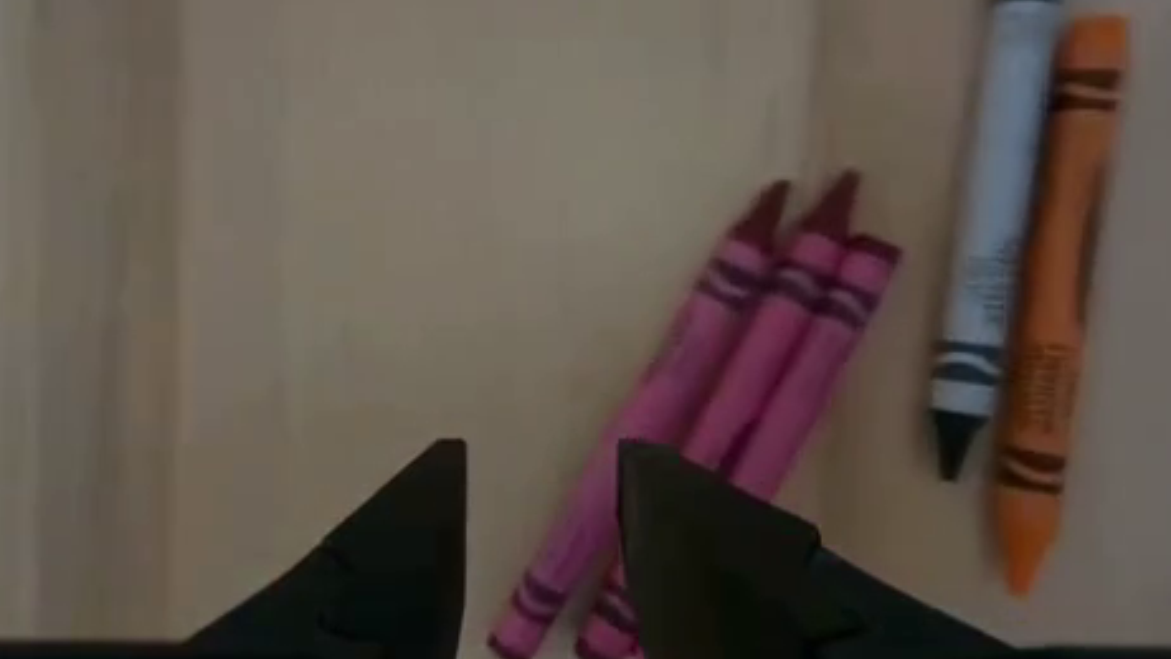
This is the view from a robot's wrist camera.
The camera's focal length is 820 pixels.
Operator: To slide the orange crayon at pixel [1093, 54] toward the magenta crayon at pixel [721, 302], which way should I push it, left or right, from the camera's view?
A) left
B) right
Robot: A
Operator: In the picture, if the magenta crayon at pixel [721, 302] slid a little to the right, would the sideways gap between the magenta crayon at pixel [721, 302] and the orange crayon at pixel [1093, 54] widen?
A) yes
B) no
Robot: B
Operator: To drag a selection box from the center of the orange crayon at pixel [1093, 54] to the center of the magenta crayon at pixel [721, 302] in top-origin pixel coordinates, would the y displacement be negative or positive?
A) negative
B) positive
Robot: B
